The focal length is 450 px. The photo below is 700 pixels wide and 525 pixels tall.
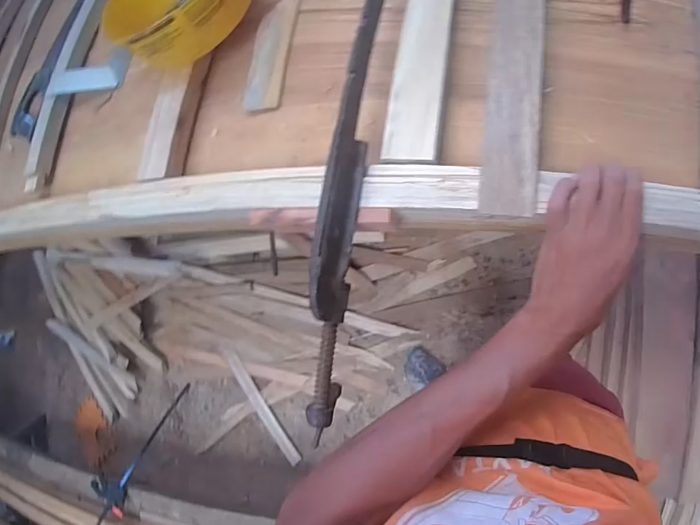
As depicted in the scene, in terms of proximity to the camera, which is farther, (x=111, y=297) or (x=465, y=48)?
(x=111, y=297)

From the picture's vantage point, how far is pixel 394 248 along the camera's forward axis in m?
1.509

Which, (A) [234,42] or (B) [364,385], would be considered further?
(B) [364,385]

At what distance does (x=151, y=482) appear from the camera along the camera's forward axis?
6.281ft

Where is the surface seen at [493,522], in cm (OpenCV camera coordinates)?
(9.9, 19.6, 28.3)

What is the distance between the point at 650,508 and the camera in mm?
310

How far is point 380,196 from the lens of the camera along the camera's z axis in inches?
14.94

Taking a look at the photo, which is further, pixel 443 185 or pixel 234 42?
pixel 234 42

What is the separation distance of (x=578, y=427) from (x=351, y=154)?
35.1 cm

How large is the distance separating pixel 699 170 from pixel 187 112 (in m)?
0.555

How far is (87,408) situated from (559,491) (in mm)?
2423

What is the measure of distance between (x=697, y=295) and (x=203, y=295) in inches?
67.70

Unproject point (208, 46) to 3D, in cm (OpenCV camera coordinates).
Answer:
(-17.8, -24.6, 45.7)

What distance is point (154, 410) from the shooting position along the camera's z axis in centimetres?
188.9

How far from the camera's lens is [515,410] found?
1.402 ft

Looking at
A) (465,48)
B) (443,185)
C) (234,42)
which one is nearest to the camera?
(443,185)

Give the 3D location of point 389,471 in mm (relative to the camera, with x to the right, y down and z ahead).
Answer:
(24, 156, 311)

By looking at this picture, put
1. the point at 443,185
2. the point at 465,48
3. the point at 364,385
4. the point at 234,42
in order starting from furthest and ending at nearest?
the point at 364,385 > the point at 234,42 > the point at 465,48 > the point at 443,185

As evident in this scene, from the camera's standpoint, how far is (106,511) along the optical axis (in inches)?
52.39

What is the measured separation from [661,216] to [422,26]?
0.281 meters

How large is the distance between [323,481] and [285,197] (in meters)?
0.244

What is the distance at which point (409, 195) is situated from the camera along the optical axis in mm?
370

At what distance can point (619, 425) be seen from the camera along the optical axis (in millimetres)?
410
